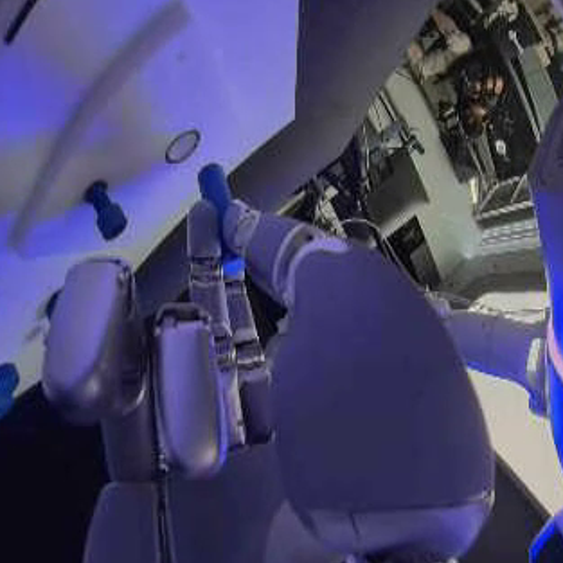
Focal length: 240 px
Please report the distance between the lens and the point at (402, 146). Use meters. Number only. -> 1.431
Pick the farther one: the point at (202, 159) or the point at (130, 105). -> point at (202, 159)
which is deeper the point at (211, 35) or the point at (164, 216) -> point at (164, 216)
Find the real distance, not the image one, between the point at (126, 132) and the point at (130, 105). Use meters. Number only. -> 0.012
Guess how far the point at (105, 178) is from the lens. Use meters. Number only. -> 0.092
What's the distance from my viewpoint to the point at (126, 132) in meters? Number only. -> 0.082
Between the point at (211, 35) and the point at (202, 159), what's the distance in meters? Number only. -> 0.082
